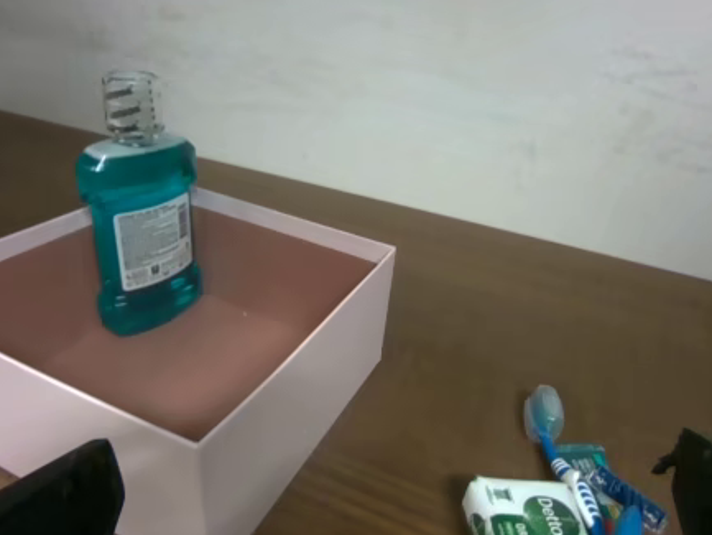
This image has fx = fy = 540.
(1) Of the point at (306,491) and the point at (451,374), which sits deeper in the scene? Format: JSON
Solution: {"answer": "point at (451,374)"}
(2) the depth at the point at (158,359), in mm? No need to be exact. Format: JSON
Solution: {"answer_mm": 366}
(3) need distance the point at (360,354) to the point at (306,491)
(in mm) No need to be exact. Format: JSON
Solution: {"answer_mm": 88}
